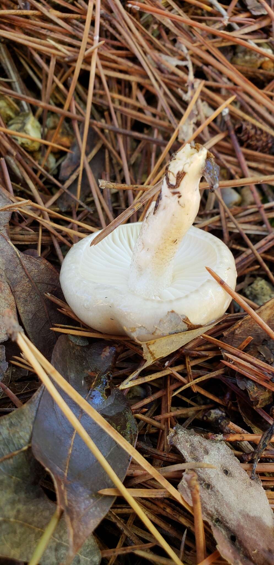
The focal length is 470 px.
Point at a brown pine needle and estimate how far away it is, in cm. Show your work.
Pixel: (137, 492)
Opposite edges: (98, 491), (169, 494)
Size in the image = sqrt((169 - 98)**2 + (494 - 491)**2) = 71 px
Physical size ~ 1.9 cm
Depth = focal length * physical size / size in the image = 470 * 1.9 / 71 = 12.6 cm
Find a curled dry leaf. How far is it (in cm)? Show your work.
Pixel: (167, 343)
Opposite edges: (123, 387), (216, 322)
Size in the image = sqrt((216 - 123)**2 + (387 - 322)**2) = 113 px
Physical size ~ 3.2 cm
Depth = focal length * physical size / size in the image = 470 * 3.2 / 113 = 13.3 cm
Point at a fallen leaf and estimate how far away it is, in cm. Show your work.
Pixel: (71, 447)
Opposite edges: (73, 555), (86, 340)
Size in the image = sqrt((86 - 73)**2 + (555 - 340)**2) = 215 px
Physical size ~ 5.6 cm
Depth = focal length * physical size / size in the image = 470 * 5.6 / 215 = 12.2 cm
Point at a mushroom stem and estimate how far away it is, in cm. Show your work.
Pixel: (167, 222)
Opposite edges: (141, 294), (197, 145)
Size in the image = sqrt((197 - 141)**2 + (294 - 145)**2) = 159 px
Physical size ~ 4.7 cm
Depth = focal length * physical size / size in the image = 470 * 4.7 / 159 = 13.9 cm
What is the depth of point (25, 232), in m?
0.181
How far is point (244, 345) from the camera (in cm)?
15.4
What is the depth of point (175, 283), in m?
0.161
